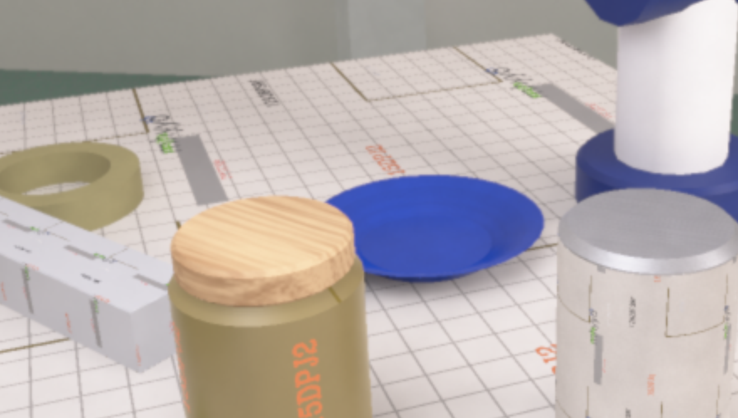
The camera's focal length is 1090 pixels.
depth gap the spot at <465, 178> vs the jar near <274, 361> (m) = 0.31
depth reading for the can near <646, 339> (m) = 0.42
Euclidean distance the jar near <274, 361> to the spot at <470, 160> (m) = 0.41
estimated depth of the spot at <208, 395> (m) = 0.42
sensor-to-spot at <306, 380> distance (m) = 0.41
